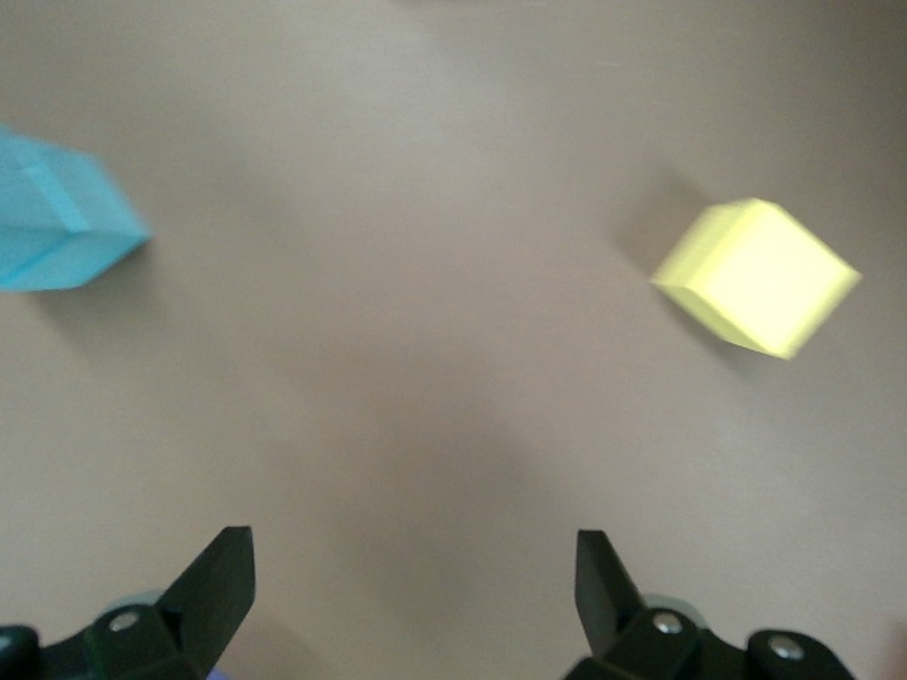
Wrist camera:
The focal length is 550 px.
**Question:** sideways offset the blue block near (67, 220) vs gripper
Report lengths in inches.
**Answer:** 7.5 left

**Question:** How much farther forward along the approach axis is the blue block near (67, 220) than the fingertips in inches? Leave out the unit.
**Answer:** 5.2

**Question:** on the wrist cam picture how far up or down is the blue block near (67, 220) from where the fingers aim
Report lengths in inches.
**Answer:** 4.3 up

